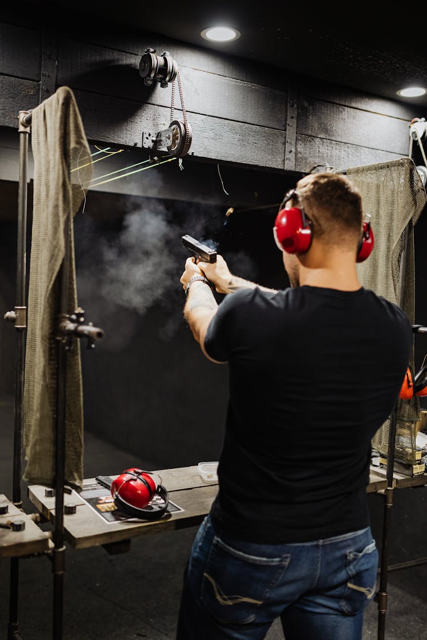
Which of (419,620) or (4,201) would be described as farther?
(4,201)

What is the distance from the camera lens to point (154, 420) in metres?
6.46

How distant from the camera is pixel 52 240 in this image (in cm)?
183

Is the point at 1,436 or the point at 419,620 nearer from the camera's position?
the point at 419,620

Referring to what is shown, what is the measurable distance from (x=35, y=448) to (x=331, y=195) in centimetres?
122

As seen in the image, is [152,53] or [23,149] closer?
[23,149]

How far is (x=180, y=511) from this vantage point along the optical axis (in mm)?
2377

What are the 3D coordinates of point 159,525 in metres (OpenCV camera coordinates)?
(-0.21, 0.81, 2.24)

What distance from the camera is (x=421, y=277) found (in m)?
4.28

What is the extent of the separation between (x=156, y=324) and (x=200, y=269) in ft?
13.9

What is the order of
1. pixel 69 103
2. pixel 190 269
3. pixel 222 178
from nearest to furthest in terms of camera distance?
pixel 69 103, pixel 190 269, pixel 222 178

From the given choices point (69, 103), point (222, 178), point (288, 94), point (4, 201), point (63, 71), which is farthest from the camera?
point (4, 201)

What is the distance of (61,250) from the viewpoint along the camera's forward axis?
5.87ft

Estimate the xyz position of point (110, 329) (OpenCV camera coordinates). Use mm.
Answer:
(-1269, 119, 7023)

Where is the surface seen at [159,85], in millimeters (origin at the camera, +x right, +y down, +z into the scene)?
(-281, -1213, 2959)

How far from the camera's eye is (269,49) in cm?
313

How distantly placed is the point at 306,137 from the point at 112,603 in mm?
3207

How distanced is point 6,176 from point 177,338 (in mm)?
2567

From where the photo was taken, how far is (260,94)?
3332mm

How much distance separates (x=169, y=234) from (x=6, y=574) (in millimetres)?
3411

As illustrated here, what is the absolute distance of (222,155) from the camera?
10.6ft

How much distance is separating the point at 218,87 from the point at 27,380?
2.02 meters

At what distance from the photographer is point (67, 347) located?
1807mm
